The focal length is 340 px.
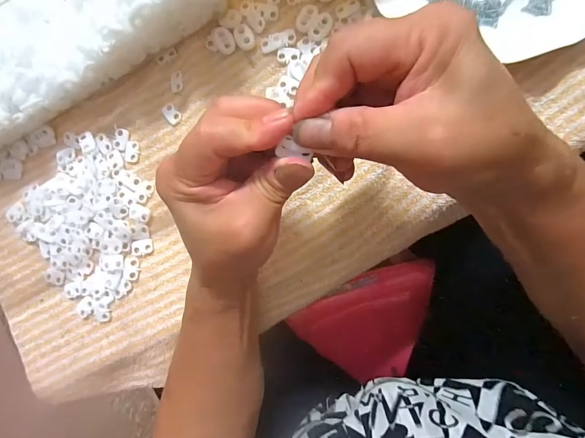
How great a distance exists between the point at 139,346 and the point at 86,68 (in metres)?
0.229

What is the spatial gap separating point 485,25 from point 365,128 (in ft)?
0.611

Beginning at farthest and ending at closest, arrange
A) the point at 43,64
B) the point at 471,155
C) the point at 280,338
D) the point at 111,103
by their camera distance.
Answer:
the point at 280,338 → the point at 111,103 → the point at 43,64 → the point at 471,155

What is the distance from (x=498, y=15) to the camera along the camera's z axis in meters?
0.252

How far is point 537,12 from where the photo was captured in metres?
0.248

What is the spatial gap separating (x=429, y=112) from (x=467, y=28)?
0.033 meters

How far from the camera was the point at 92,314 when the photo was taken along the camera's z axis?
28.1 centimetres

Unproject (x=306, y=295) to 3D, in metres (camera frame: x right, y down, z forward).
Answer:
(0.010, 0.064, 0.296)

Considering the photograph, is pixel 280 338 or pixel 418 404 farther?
pixel 280 338

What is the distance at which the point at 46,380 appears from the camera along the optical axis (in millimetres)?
288

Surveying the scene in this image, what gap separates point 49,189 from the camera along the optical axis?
27.5 centimetres

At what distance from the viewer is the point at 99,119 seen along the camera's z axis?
0.278m

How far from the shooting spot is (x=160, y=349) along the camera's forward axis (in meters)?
0.291

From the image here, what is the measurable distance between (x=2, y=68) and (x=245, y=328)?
28.3 cm

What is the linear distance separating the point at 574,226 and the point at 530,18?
0.538 ft

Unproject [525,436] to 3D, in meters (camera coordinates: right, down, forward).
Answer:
(0.138, 0.130, 0.231)

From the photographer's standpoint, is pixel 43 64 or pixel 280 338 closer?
pixel 43 64

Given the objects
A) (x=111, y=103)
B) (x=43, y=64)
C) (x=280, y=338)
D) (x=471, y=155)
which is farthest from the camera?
(x=280, y=338)

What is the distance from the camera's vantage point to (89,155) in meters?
0.275

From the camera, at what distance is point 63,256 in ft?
0.923

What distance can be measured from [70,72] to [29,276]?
0.186m

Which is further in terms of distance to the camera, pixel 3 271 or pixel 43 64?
pixel 3 271

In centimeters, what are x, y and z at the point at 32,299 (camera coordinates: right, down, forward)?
(-23.5, 7.2, 28.6)
